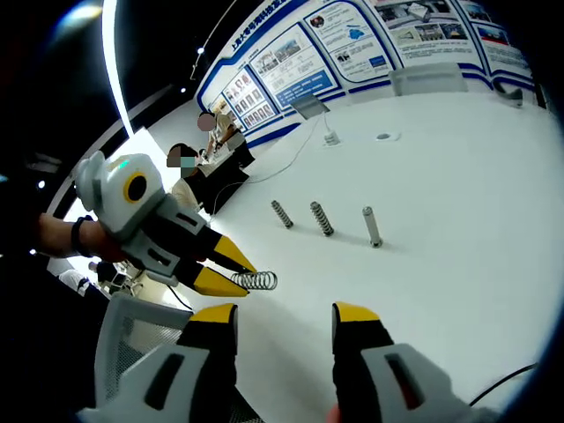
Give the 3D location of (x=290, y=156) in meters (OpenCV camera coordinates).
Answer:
(0.018, -0.231, 0.665)

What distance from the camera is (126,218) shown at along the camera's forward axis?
116mm

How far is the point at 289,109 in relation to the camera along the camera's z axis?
2.555 m

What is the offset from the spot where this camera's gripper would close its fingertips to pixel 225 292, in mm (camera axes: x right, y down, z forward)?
(-56, 1, 18)

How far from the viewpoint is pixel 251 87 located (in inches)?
101.51

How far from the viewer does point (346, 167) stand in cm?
39.3

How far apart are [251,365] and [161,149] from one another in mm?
4682

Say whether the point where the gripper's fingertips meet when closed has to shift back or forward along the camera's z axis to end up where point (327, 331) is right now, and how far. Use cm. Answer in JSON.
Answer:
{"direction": "forward", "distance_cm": 3.9}

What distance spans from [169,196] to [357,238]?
0.237 metres

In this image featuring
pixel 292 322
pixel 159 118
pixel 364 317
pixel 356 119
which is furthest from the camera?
pixel 159 118

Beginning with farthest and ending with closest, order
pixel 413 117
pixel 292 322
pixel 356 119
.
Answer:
pixel 356 119, pixel 413 117, pixel 292 322

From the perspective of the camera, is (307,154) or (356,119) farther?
(356,119)

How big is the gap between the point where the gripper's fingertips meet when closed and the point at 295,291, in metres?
0.107

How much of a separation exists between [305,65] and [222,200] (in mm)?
2250

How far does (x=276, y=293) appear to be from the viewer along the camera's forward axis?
0.240 meters

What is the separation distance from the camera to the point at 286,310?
21.1 cm

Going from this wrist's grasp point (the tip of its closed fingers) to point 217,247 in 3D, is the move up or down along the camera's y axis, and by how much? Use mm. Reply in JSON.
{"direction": "up", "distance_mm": 35}

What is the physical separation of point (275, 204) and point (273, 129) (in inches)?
127.26

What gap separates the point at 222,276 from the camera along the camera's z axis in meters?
0.149

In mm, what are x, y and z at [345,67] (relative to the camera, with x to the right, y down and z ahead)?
(690, -1730, 1519)

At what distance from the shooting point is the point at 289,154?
692mm

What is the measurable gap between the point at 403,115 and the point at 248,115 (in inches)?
132.01

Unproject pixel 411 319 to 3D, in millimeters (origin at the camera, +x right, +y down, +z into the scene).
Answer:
(118, 95, 125)

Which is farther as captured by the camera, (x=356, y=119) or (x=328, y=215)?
(x=356, y=119)

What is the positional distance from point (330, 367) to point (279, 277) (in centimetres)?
15.0

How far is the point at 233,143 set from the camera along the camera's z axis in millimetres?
2295

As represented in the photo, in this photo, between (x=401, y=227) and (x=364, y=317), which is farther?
(x=401, y=227)
